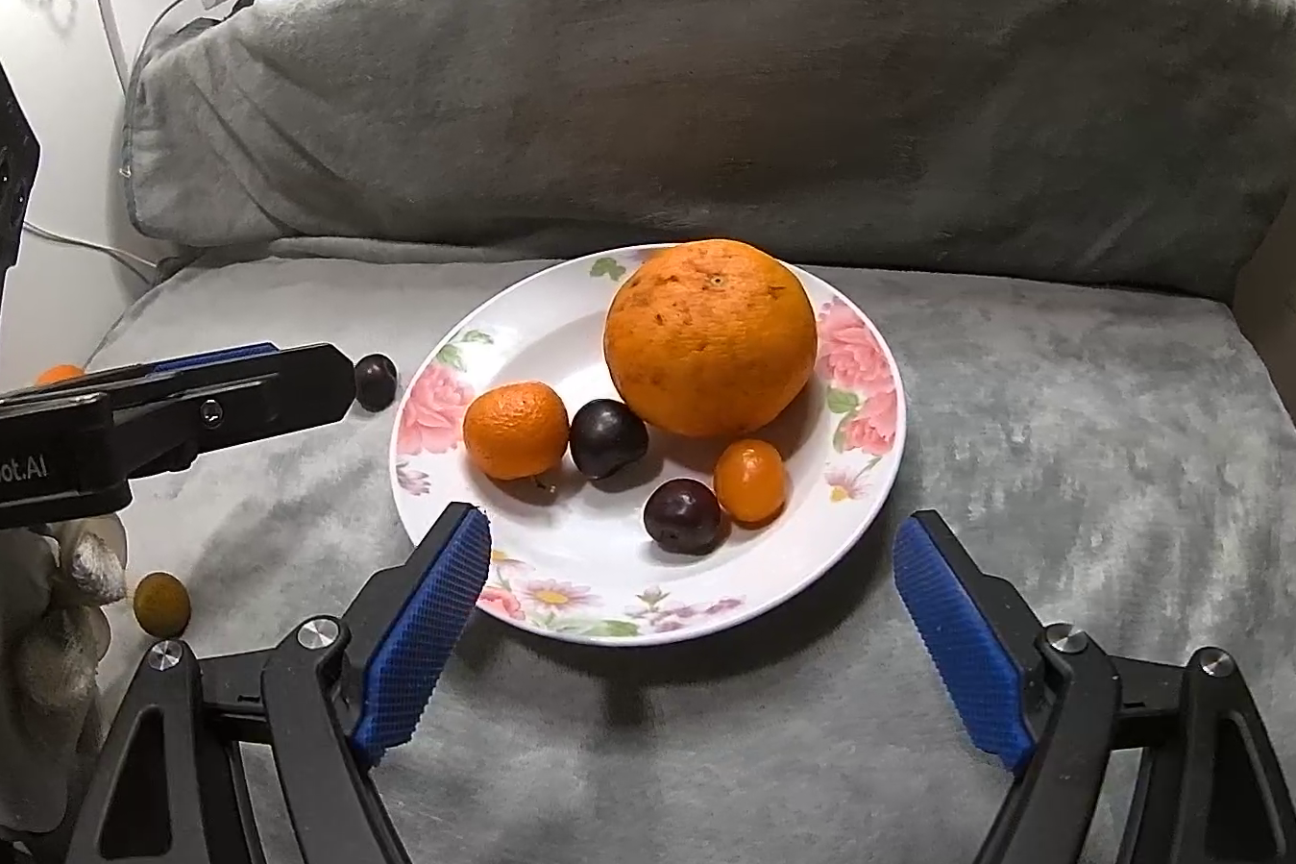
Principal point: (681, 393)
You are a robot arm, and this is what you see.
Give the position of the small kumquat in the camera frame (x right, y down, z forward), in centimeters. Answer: (2.0, 3.8, 17.7)
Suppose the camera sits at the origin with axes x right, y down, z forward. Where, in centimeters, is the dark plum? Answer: (-14.1, 1.1, 24.2)
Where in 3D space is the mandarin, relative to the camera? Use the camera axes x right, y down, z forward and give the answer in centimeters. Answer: (-5.5, 2.4, 18.6)
